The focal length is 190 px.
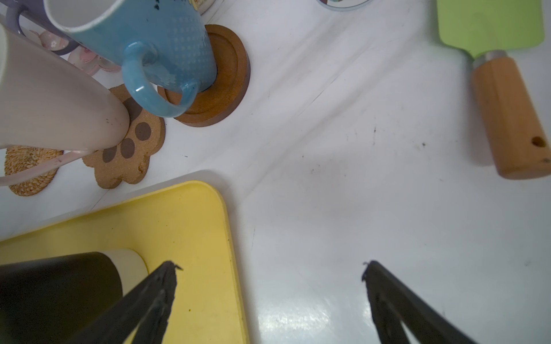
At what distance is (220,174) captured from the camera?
19.7cm

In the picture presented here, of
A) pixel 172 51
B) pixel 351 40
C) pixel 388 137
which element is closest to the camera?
pixel 172 51

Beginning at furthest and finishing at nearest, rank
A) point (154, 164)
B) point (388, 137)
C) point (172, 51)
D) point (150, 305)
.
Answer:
point (154, 164)
point (388, 137)
point (172, 51)
point (150, 305)

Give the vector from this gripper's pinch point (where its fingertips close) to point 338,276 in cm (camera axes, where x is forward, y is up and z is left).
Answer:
(6.3, -3.7, -5.8)

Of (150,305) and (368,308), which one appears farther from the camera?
(368,308)

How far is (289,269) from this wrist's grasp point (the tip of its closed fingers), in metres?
0.08

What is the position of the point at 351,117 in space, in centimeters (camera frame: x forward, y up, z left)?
(17.4, 3.9, -7.5)

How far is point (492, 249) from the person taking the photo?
13.6cm

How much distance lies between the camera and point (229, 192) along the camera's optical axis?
19.1 cm

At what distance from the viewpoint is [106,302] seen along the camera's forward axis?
0.494 ft

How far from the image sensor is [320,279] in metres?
0.16

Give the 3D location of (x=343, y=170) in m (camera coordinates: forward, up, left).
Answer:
(0.169, -0.007, -0.066)

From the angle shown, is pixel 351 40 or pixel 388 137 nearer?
pixel 388 137

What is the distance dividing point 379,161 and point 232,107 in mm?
146

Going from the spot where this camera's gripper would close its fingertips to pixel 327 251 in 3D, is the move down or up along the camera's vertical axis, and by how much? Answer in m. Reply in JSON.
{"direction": "down", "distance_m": 0.019}

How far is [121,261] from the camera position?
0.588ft

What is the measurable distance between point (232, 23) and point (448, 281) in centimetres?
29.9

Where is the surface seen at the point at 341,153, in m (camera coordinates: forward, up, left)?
(0.171, 0.008, -0.065)

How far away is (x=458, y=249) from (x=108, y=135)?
331 mm

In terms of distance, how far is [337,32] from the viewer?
0.19m

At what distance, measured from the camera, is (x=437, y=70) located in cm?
16.3

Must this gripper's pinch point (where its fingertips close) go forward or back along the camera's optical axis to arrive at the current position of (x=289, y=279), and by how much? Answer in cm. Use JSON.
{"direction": "forward", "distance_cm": 7.1}

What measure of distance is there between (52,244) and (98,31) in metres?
0.26

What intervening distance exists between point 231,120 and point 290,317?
178 millimetres

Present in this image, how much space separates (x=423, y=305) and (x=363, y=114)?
0.462 feet

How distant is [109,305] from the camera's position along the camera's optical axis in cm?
15.2

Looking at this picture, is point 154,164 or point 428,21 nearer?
point 428,21
